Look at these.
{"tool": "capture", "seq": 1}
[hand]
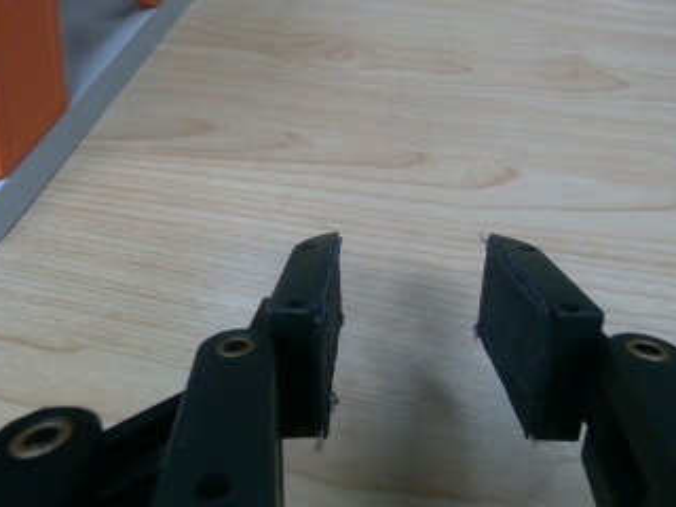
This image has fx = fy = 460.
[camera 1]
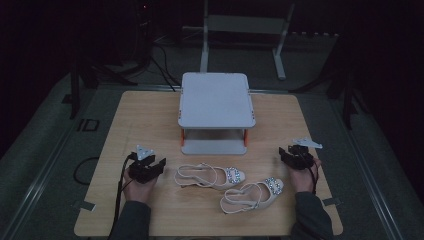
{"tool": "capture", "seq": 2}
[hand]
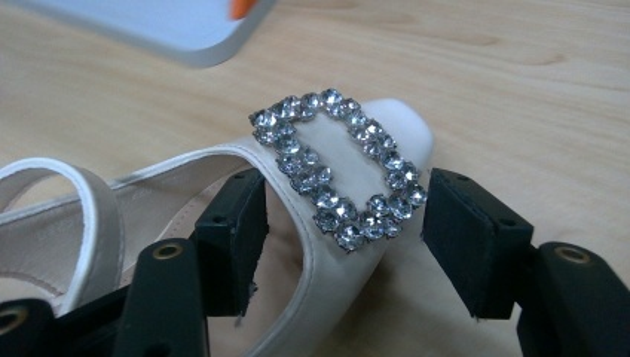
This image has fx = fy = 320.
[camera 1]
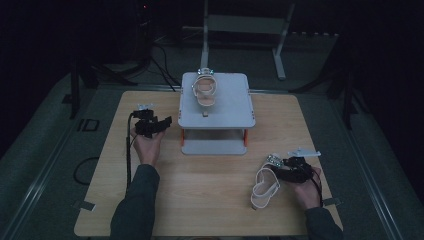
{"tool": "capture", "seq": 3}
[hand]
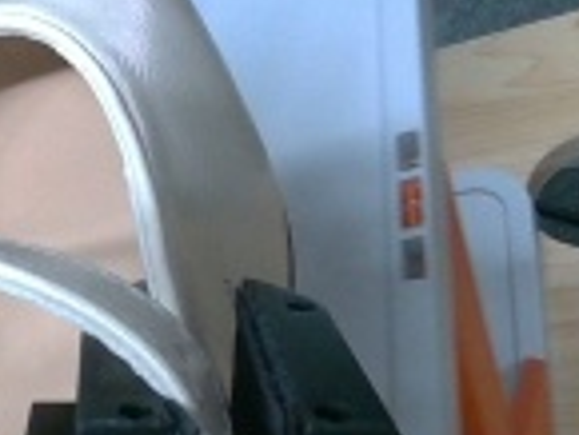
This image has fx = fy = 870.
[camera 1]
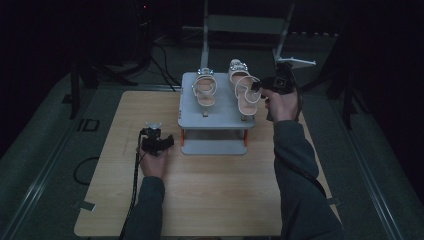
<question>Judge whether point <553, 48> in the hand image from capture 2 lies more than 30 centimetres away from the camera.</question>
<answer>no</answer>
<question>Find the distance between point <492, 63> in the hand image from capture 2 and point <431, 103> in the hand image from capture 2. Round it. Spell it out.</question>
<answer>four centimetres</answer>
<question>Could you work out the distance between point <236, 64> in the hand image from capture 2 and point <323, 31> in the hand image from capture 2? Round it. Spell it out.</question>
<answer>five centimetres</answer>
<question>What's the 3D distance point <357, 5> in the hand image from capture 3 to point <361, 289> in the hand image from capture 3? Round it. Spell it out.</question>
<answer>eight centimetres</answer>
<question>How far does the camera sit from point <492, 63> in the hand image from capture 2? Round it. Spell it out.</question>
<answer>seventeen centimetres</answer>
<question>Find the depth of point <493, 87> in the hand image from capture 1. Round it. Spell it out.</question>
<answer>nineteen centimetres</answer>
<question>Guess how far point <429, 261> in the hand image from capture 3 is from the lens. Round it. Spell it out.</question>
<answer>nineteen centimetres</answer>
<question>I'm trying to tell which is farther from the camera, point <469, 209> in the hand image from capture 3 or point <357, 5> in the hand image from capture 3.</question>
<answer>point <469, 209> in the hand image from capture 3</answer>
